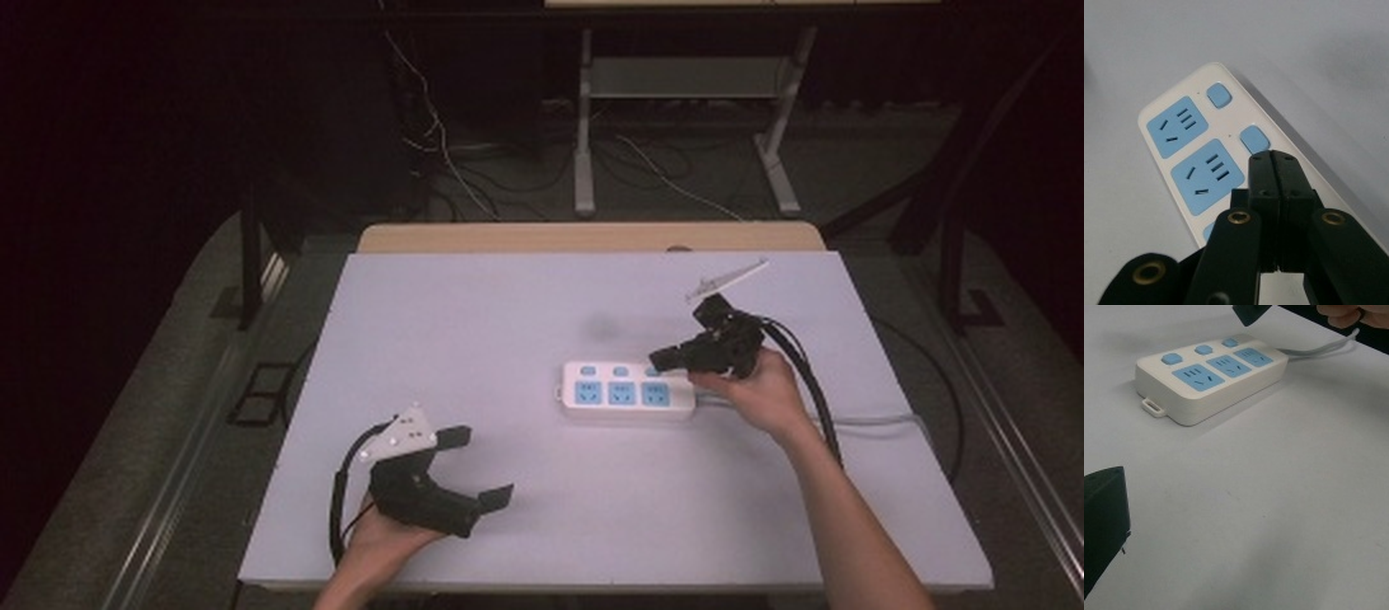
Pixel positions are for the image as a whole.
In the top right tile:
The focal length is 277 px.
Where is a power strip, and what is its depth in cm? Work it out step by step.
Position in the image: (1192, 155)
Edges: (1185, 216), (1281, 132)
Span in the image = sqrt((1281 - 1185)^2 + (216 - 132)^2) = 128 px
Physical span: about 6.9 cm
Depth = focal length * physical span / span in the image = 277 * 6.9 / 128 = 14.9 cm
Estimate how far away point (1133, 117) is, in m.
0.231
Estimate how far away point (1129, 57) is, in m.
0.268
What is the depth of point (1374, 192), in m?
0.152
